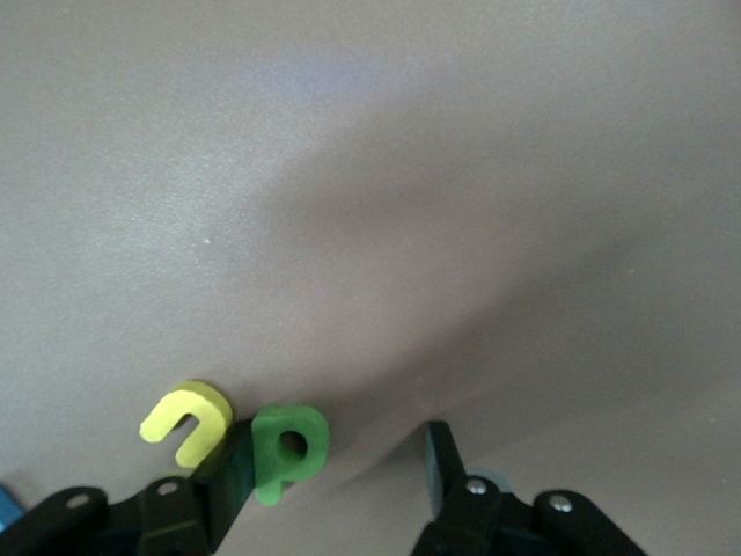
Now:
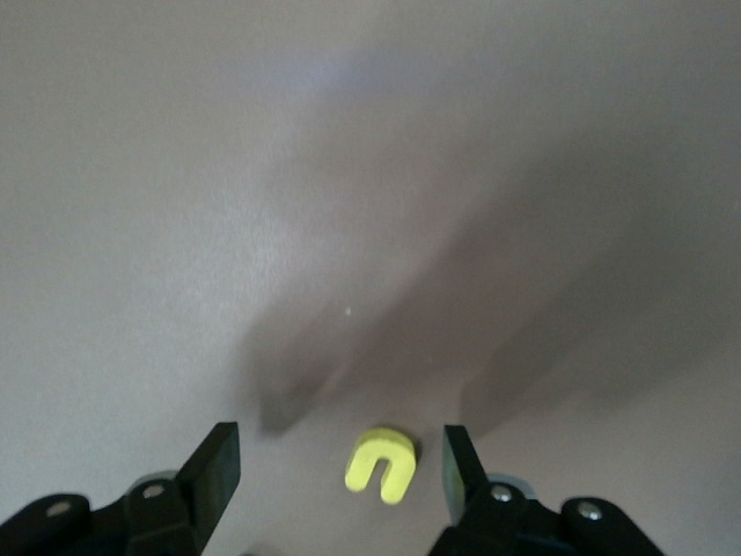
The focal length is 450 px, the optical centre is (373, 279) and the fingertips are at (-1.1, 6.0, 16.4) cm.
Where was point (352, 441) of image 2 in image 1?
[164, 388]
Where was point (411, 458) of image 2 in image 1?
[220, 422]
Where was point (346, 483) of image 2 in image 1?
[140, 432]
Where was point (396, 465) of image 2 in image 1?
[203, 424]
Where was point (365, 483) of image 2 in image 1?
[162, 436]
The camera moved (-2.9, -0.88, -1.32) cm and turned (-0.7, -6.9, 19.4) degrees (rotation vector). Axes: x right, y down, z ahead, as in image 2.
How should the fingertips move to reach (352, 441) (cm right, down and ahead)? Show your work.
Match in image 1: (164, 388)
Lens distortion: small
With the camera's turn undone = (164, 388) rotated by (0.7, 6.9, -19.4) degrees = (270, 429)
Disparity in x = 270 - 352 = -82 px
Pixels from centre = 270 - 373 = -103 px
Depth = (focal length * move right - pixels from centre * move ahead) / disparity = (450 * (-2.9) - (-103) * (-1.32)) / (-82) = (-1305 - 135.96) / (-82) = -1440.96 / (-82) = 17.6 cm
Right of the camera = (x - centre x) * depth / focal length = (352 - 373) * 17.6 / 450 = -0.8 cm
Down from the camera = (y - centre y) * depth / focal length = (441 - 279) * 17.6 / 450 = 6.3 cm
Offset = (right, down, depth) - fingertips = (-0.8, 6.3, 17.6) - (-1.1, 6.0, 16.4) = (0.3, 0.3, 1.2) cm
Is that point where the fingertips would close? maybe
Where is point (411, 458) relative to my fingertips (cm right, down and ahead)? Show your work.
Match in image 1: (220, 422)
Lens distortion: small
With the camera's turn undone = (220, 422) rotated by (0.7, 6.9, -19.4) degrees = (331, 445)
Disparity in x = 331 - 411 = -80 px
Pixels from centre = 331 - 373 = -42 px
Depth = (focal length * move right - pixels from centre * move ahead) / disparity = (450 * (-2.9) - (-42) * (-1.32)) / (-80) = (-1305 - 55.44) / (-80) = -1360.44 / (-80) = 17.0 cm
Right of the camera = (x - centre x) * depth / focal length = (411 - 373) * 17.0 / 450 = 1.4 cm
Down from the camera = (y - centre y) * depth / focal length = (458 - 279) * 17.0 / 450 = 6.8 cm
Offset = (right, down, depth) - fingertips = (1.4, 6.8, 17.0) - (-1.1, 6.0, 16.4) = (2.5, 0.8, 0.6) cm
Is that point where the fingertips would close? maybe
